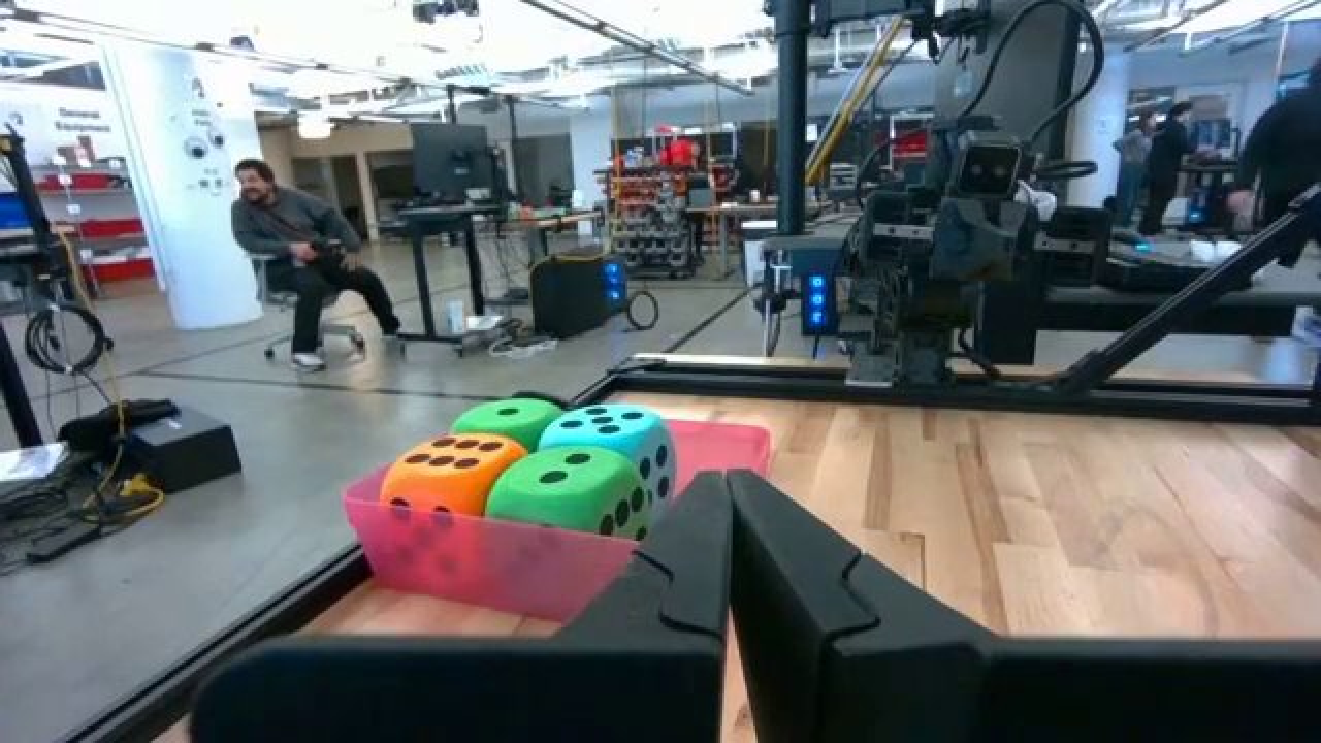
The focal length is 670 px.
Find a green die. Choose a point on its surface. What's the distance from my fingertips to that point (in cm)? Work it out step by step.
Where the fingertips would meet: pixel (728, 495), depth ≈ 11.0 cm
Green die: pixel (570, 488), depth ≈ 39.0 cm
Ahead = object depth - fingertip depth = 39.0 - 11.0 = 28.0 cm
Right of the fingertips ≈ -6.6 cm
Down from the fingertips ≈ 4.5 cm
Total distance = √(ahead² + right² + down²) = √(28.0² + (-6.6)² + 4.5²) = 29.1 cm
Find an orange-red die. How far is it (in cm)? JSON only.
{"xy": [442, 475], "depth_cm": 41.7}
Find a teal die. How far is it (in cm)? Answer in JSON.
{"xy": [626, 430], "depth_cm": 47.8}
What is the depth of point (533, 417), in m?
0.513
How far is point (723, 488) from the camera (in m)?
0.098
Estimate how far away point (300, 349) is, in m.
4.410
